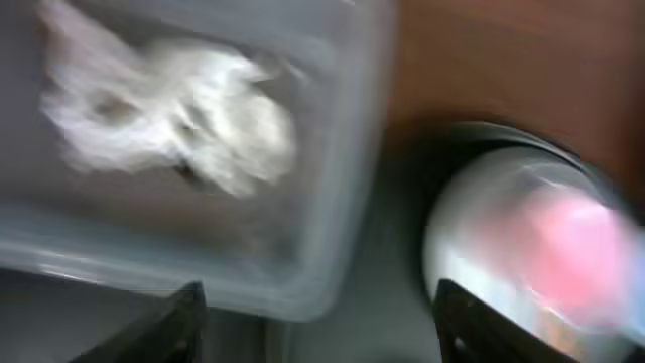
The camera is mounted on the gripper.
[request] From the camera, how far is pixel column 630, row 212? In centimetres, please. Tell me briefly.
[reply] Depth: 31.5 cm.
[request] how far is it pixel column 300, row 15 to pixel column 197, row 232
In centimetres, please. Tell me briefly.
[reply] Around 19.4 cm, point to point.
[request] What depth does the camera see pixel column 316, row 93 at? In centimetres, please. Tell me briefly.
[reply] Its depth is about 27.4 cm.
